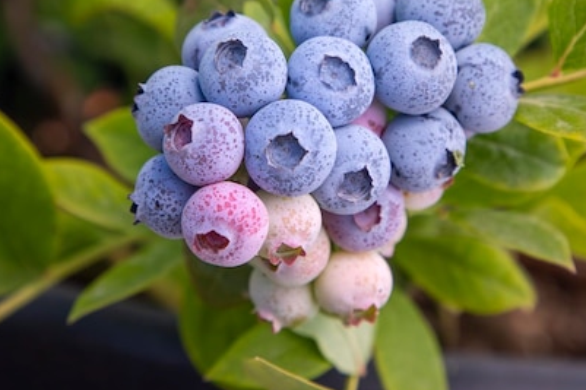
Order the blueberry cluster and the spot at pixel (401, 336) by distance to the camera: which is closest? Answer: blueberry cluster
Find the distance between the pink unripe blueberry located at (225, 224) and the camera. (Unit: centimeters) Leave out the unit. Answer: 24
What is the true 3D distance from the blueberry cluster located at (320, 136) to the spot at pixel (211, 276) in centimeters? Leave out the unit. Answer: 6
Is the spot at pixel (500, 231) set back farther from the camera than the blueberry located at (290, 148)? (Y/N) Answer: Y
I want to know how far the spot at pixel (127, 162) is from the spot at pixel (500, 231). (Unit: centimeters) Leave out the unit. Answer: 9
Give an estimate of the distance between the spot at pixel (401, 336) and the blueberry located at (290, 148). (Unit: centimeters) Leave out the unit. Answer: 12
